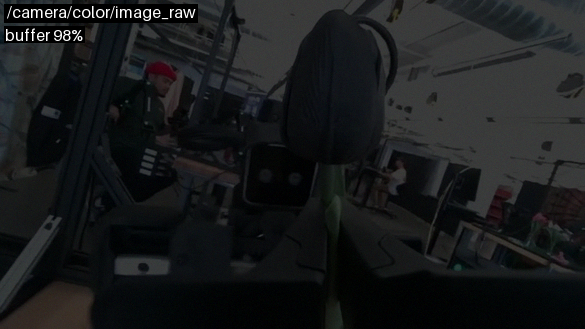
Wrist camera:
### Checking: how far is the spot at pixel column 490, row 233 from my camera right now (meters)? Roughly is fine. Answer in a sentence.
The spot at pixel column 490, row 233 appears at a camera distance of 3.3 meters.

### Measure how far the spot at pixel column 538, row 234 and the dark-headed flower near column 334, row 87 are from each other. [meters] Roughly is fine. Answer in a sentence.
The real-world distance between the spot at pixel column 538, row 234 and the dark-headed flower near column 334, row 87 is approximately 4.0 meters.

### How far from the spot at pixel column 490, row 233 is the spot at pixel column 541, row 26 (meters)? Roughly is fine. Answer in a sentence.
Measured in 3D, the distance from the spot at pixel column 541, row 26 to the spot at pixel column 490, row 233 is 2.2 meters.

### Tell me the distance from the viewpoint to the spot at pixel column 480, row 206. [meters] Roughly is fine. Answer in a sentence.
In this image, the depth of the spot at pixel column 480, row 206 is roughly 3.9 meters.

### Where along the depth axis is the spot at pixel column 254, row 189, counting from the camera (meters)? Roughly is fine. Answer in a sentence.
Seen from the camera, the spot at pixel column 254, row 189 lies at a depth of 0.2 meters.

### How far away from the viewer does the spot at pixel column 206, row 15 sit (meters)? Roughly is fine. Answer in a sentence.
The range from the camera to the spot at pixel column 206, row 15 is 4.7 meters.

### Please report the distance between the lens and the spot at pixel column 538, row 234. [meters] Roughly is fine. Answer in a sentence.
The spot at pixel column 538, row 234 appears at a camera distance of 3.0 meters.

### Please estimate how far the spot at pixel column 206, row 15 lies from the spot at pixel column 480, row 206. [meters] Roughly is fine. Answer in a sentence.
The spot at pixel column 480, row 206 lies at a distance from the spot at pixel column 206, row 15 of about 4.9 meters.

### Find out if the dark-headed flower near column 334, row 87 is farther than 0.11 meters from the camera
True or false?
false

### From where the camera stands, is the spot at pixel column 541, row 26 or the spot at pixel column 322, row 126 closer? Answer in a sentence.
Looking at the spot at pixel column 541, row 26 and the spot at pixel column 322, row 126, what sits nearer the lens is the spot at pixel column 322, row 126.

